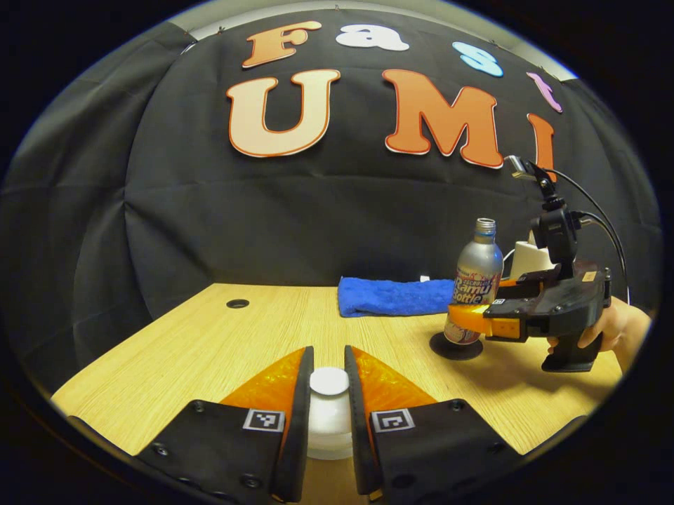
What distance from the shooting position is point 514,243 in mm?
537

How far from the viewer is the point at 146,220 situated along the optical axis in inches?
18.46

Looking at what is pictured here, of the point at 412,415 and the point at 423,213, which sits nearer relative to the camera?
the point at 412,415

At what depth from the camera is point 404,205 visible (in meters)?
0.541

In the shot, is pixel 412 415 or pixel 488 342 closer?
pixel 412 415

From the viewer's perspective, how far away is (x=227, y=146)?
0.484m

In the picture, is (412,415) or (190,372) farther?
(190,372)

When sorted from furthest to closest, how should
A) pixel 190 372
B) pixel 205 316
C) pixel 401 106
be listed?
pixel 401 106
pixel 205 316
pixel 190 372

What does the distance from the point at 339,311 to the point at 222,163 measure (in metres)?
0.513

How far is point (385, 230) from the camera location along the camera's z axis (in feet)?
1.851

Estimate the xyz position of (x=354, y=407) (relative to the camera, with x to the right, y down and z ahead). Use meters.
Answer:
(0.009, 0.075, 0.075)

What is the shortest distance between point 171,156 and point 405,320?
756 millimetres

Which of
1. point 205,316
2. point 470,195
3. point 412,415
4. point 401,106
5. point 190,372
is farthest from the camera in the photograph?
point 470,195

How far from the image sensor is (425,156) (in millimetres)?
493

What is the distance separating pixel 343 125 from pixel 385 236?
341 mm

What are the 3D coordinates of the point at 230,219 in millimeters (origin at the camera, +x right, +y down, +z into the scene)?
(-280, -100, 542)

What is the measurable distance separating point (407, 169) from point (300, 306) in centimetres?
45.5

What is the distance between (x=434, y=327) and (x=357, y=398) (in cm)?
34.2

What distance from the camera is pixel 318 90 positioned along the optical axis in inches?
17.50

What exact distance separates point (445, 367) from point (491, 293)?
13.1cm

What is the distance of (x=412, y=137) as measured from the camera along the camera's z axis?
1.551ft

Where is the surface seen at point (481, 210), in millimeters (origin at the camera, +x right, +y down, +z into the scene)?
(419, -140, 540)

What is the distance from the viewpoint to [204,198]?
514mm
